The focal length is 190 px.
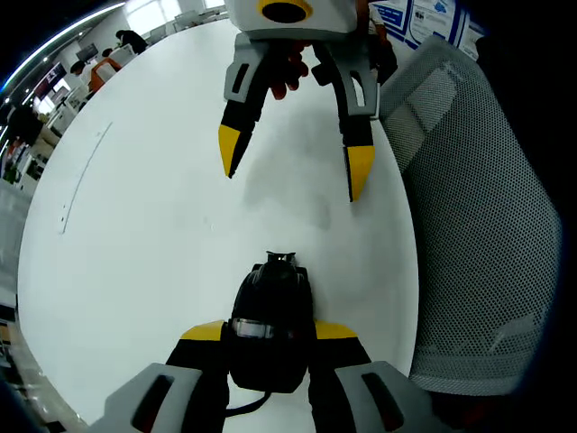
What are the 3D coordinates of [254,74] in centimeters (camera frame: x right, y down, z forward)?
(-1.9, -12.4, 11.5)

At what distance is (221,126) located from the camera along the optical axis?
0.147 m

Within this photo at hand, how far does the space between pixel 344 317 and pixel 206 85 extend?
46.0 cm

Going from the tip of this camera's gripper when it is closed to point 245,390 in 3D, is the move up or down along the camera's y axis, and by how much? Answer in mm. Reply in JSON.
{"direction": "down", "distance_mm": 102}

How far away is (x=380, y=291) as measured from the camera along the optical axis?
0.165 metres

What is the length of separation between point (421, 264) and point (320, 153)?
0.595ft

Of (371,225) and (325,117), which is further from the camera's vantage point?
(325,117)

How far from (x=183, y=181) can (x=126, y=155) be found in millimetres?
175

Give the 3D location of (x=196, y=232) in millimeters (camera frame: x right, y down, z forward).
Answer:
(-87, 3, 193)

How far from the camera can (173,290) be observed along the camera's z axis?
174mm

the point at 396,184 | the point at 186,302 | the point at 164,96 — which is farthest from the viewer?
the point at 164,96

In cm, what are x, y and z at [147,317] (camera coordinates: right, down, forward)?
(-14.9, 10.0, 16.5)

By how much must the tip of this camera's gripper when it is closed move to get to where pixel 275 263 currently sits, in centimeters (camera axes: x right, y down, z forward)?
(-0.5, -3.7, 0.2)

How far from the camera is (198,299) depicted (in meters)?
0.171

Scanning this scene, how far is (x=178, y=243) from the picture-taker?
19.0 cm

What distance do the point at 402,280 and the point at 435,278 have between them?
5.2 cm

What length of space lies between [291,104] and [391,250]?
25.0 cm

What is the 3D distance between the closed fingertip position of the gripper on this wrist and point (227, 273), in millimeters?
83

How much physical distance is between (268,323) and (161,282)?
156 millimetres

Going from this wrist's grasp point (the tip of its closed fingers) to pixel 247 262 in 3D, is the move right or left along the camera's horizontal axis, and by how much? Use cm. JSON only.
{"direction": "left", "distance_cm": 3.3}

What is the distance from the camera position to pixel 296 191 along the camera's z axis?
0.201 meters

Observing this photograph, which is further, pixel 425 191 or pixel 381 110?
pixel 381 110

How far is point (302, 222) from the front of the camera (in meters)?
0.190

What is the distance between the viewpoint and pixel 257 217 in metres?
0.194

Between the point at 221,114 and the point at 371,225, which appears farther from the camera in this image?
the point at 221,114

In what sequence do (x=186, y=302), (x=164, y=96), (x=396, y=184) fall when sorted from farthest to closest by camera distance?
1. (x=164, y=96)
2. (x=396, y=184)
3. (x=186, y=302)

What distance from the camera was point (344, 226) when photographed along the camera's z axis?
0.187 meters
